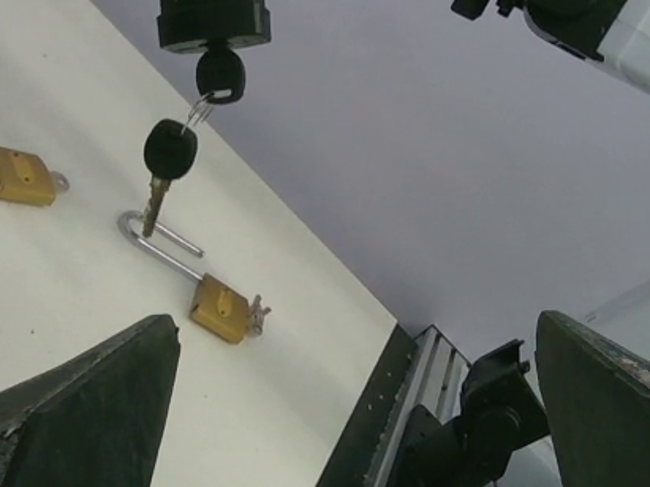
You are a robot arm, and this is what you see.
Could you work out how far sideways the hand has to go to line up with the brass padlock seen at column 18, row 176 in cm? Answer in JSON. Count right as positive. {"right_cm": -24}
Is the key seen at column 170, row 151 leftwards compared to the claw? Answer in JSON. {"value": true}
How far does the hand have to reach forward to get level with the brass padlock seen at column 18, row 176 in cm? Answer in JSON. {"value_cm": 24}
